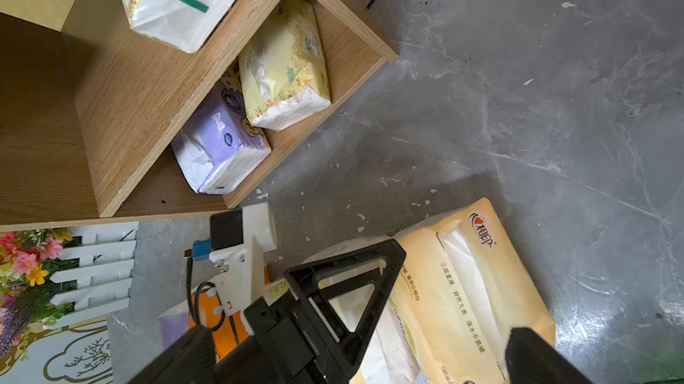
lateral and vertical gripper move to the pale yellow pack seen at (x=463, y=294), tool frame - 9 cm to the right, 11 cm down
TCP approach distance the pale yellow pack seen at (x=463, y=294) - 12 cm
